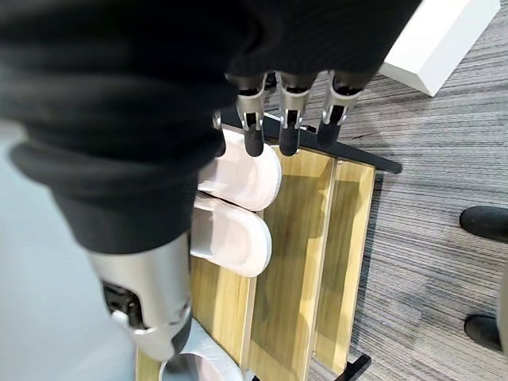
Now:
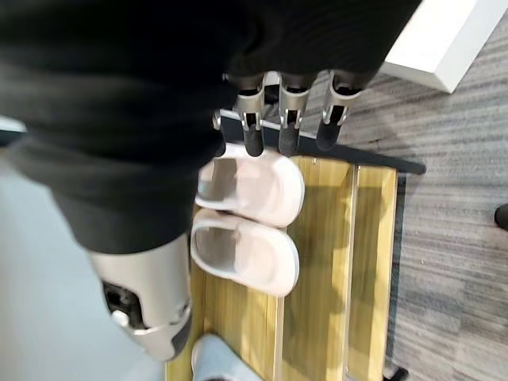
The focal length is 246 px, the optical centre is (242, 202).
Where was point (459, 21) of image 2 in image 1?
[446, 26]
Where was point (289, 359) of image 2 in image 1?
[259, 341]
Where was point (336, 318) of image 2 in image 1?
[306, 304]
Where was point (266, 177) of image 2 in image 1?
[245, 161]
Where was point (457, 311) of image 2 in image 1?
[419, 304]
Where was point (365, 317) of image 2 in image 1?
[334, 305]
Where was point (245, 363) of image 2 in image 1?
[216, 341]
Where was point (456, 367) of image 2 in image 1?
[415, 356]
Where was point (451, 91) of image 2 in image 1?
[433, 95]
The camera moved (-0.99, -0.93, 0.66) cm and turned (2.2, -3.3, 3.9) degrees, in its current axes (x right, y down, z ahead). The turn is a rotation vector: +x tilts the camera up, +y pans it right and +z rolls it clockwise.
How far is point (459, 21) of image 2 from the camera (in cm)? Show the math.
In image 1: (446, 26)
Lens distortion: too large to triangulate
Estimated depth ≈ 41.1 cm
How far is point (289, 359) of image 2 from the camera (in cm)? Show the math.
In image 1: (259, 341)
Lens distortion: small
With the camera's turn undone = (259, 341) rotated by (-2.2, 3.3, -3.9) degrees = (284, 353)
Parallax in y = 353 − 359 = -6 px, too small to triangulate
Estimated depth ≈ 53.9 cm
